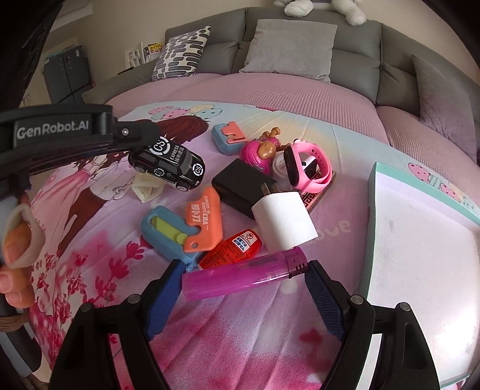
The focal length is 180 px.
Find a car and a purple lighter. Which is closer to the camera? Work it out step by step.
Car: at (168, 163), depth ≈ 13.7 cm
Purple lighter: at (240, 274), depth ≈ 10.5 cm
Compare the depths: 10.5 < 13.7
Closer to the camera: purple lighter
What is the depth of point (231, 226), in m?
0.173
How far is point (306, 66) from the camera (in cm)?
54.9
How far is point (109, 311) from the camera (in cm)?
6.2
